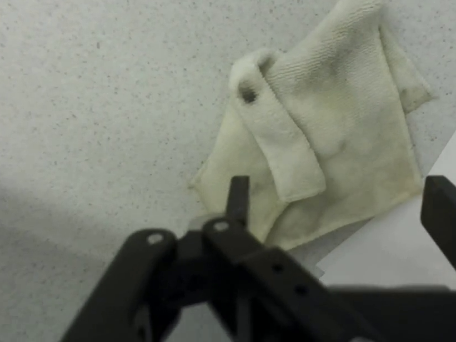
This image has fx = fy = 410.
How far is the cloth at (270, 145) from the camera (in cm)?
31.4
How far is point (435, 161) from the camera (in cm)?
31.4
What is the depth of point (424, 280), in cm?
36.0
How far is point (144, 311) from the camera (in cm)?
8.9
